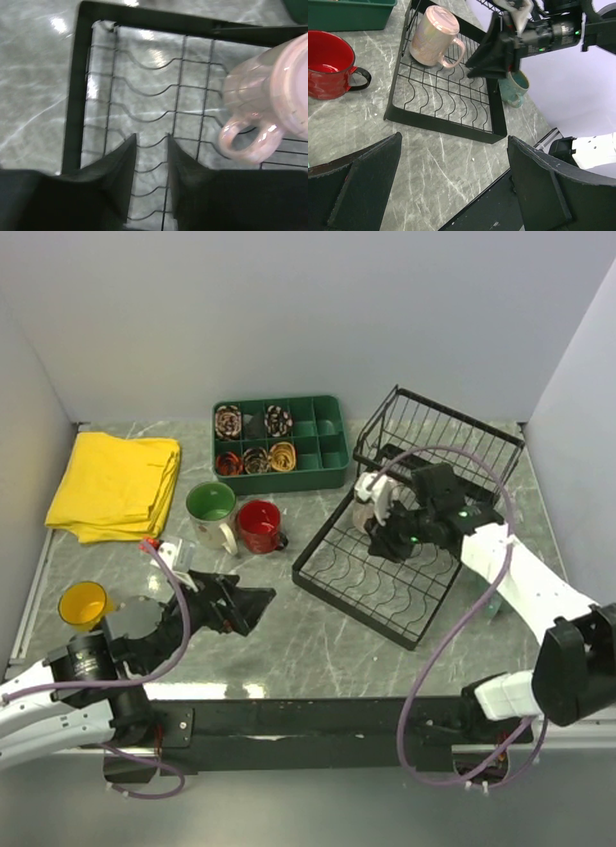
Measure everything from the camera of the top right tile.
Taking depth into account, what's the distance between point (439, 149) and the beige-pink cup at pixel (435, 36)? In centimeters, please. Format: JSON
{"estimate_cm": 26}

Q: distance between point (400, 36) and the teal cup at pixel (515, 86)? In centimeters, please. Format: JSON
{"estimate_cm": 36}

How far away does the beige-pink cup at pixel (435, 36) sit from the point where this was shot? In centimeters, please. Format: JSON
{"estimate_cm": 43}

What's nearer the camera in this picture, point (439, 149) or the teal cup at pixel (515, 86)? Format: JSON
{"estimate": "point (439, 149)"}

Along the viewing direction, how far away is point (357, 198)? In centimeters, please. Format: JSON
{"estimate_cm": 9}

